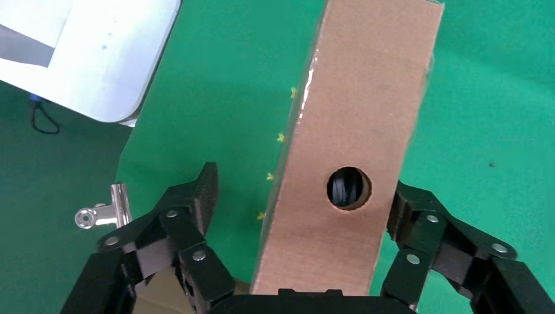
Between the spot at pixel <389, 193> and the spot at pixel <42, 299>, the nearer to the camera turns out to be the spot at pixel <389, 193>.
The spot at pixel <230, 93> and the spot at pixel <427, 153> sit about 10.0 inches from each other.
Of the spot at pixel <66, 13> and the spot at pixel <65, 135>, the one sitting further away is the spot at pixel <65, 135>.
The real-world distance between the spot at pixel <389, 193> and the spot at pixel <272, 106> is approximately 10.1 inches.
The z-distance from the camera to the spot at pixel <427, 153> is 13.5 inches.
